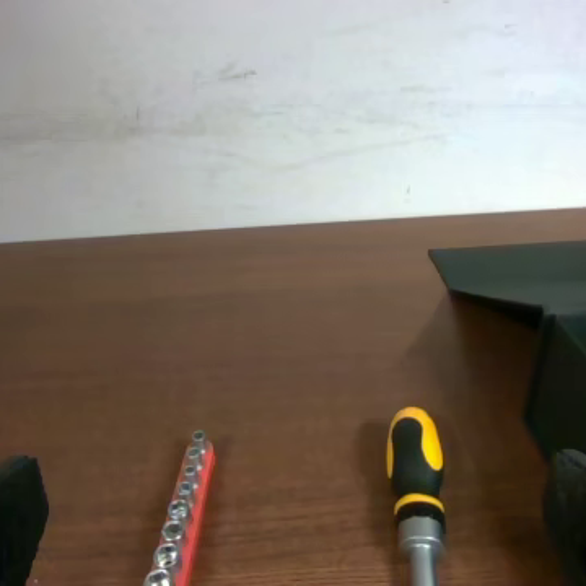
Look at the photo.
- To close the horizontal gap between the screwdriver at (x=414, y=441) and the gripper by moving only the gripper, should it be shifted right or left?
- right
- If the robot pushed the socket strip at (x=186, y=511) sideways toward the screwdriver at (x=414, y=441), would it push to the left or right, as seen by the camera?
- right
